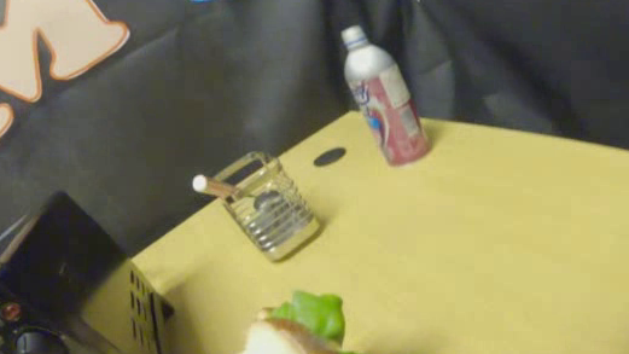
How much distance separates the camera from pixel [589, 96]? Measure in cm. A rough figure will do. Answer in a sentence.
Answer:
Pixel [589, 96] has a depth from the camera of 62 cm.
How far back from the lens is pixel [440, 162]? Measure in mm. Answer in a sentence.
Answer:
Relative to the camera, pixel [440, 162] sits at a depth of 426 mm.
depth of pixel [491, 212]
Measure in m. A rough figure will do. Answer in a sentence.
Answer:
The camera sees pixel [491, 212] at a depth of 0.32 m.
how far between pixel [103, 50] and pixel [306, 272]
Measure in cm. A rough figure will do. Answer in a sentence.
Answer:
A string stretched from pixel [103, 50] to pixel [306, 272] would measure 54 cm.
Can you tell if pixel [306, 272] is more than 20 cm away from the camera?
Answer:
yes
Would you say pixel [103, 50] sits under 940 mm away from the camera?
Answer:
yes
